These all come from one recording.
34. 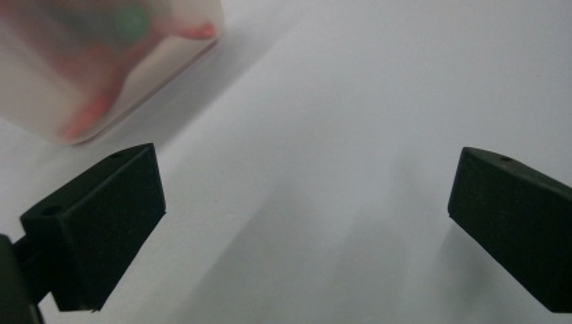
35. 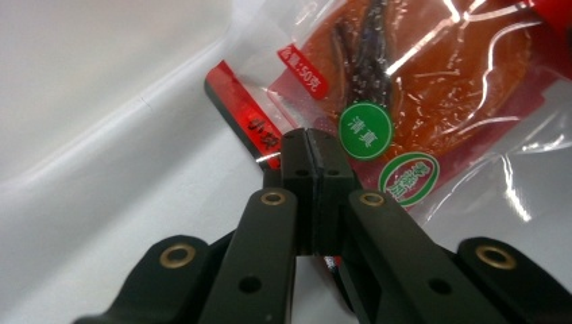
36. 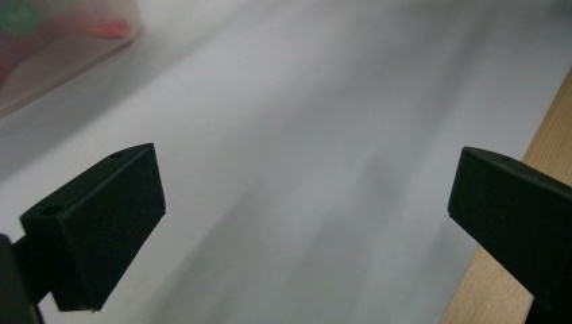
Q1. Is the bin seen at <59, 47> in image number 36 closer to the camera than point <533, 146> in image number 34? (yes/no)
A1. No.

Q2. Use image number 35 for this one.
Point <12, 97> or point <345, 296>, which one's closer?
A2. point <345, 296>

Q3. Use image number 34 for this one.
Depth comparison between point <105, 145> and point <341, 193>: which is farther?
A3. point <105, 145>

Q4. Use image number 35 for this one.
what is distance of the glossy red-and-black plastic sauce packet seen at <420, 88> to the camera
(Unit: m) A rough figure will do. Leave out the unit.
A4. 0.09

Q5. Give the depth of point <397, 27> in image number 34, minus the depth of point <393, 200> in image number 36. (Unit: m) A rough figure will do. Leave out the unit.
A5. 0.04

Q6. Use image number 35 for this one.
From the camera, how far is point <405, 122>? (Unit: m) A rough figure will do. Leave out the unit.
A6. 0.09

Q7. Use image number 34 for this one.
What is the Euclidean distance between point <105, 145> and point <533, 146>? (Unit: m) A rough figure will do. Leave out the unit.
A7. 0.22

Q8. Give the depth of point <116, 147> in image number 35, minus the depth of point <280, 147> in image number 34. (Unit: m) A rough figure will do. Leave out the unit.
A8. -0.03

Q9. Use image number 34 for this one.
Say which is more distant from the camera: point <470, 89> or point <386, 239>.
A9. point <470, 89>

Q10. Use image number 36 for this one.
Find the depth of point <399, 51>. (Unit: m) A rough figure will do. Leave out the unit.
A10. 0.19

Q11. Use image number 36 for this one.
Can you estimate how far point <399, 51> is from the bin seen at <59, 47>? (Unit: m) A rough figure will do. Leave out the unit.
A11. 0.19

